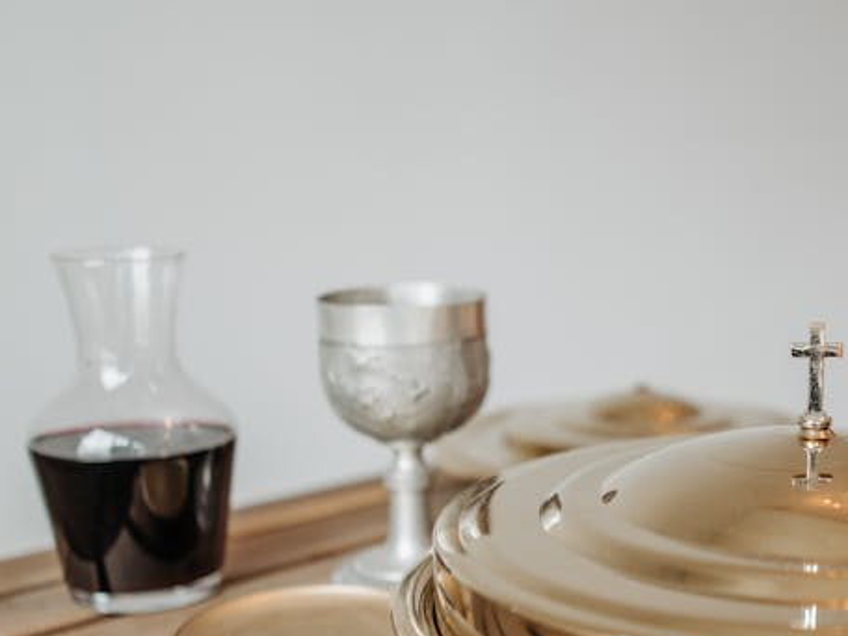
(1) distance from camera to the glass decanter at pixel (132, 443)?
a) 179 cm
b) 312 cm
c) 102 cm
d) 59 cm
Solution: c)
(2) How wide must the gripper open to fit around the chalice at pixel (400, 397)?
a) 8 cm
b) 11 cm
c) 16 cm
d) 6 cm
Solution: a)
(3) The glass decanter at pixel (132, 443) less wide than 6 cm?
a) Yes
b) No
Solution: b)
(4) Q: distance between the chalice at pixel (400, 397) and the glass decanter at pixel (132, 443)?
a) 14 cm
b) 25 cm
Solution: a)
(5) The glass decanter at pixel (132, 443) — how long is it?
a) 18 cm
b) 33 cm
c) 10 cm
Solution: a)
